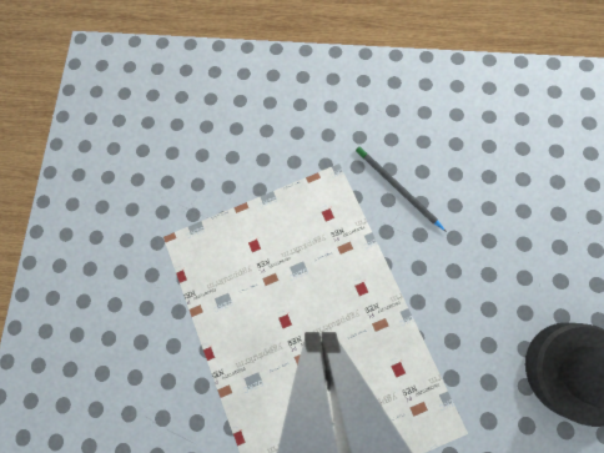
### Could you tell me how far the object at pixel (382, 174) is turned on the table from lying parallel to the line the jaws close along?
47 degrees.

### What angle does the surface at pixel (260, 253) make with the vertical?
90 degrees.

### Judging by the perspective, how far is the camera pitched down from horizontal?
78 degrees.

